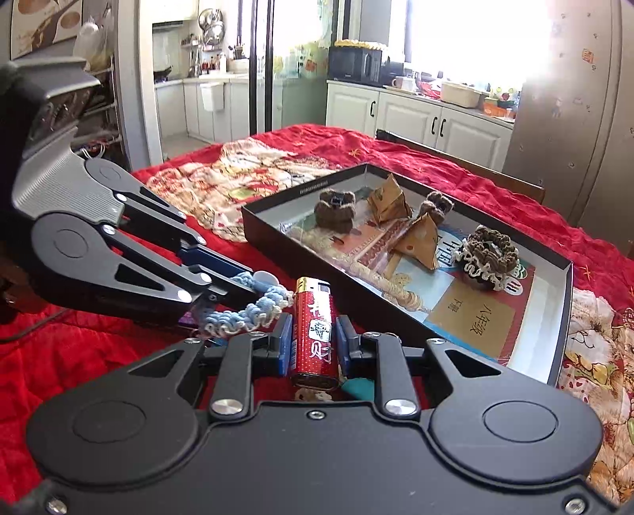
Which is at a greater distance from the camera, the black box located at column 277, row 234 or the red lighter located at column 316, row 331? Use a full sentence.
Comparing the black box located at column 277, row 234 with the red lighter located at column 316, row 331, the object at greater depth is the black box.
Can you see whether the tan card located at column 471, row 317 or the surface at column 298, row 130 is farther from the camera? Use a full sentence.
Between the surface at column 298, row 130 and the tan card located at column 471, row 317, the one that lies farther from the camera is the surface at column 298, row 130.
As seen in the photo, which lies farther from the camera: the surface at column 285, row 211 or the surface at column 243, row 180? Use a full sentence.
Of the surface at column 285, row 211 and the surface at column 243, row 180, the one with the larger depth is the surface at column 243, row 180.
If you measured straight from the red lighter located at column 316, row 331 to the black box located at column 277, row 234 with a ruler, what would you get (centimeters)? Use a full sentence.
The red lighter located at column 316, row 331 and the black box located at column 277, row 234 sit about 14.7cm from each other.
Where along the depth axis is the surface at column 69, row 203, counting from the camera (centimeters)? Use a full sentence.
The surface at column 69, row 203 appears at a camera distance of 11.3cm.
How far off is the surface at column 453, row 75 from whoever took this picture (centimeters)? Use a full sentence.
By my estimate, the surface at column 453, row 75 is 167.9cm from the camera.
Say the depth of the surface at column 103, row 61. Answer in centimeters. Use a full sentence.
From where the picture was taken, the surface at column 103, row 61 is about 92.5cm away.
